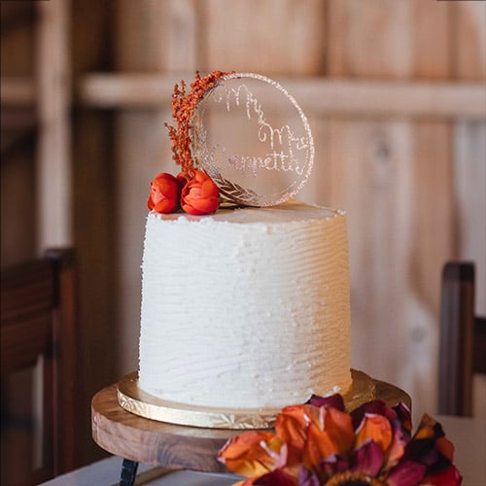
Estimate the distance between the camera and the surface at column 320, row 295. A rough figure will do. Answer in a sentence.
From the lens, the surface at column 320, row 295 is about 1.5 meters away.
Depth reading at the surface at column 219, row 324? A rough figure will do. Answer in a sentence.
From where the picture was taken, the surface at column 219, row 324 is about 1.5 meters away.
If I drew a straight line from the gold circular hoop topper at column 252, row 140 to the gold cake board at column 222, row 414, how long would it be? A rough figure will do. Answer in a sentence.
The gold circular hoop topper at column 252, row 140 and the gold cake board at column 222, row 414 are 0.3 meters apart.
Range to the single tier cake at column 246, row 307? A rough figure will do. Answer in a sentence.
The camera's distance to the single tier cake at column 246, row 307 comes out to 1.5 meters.
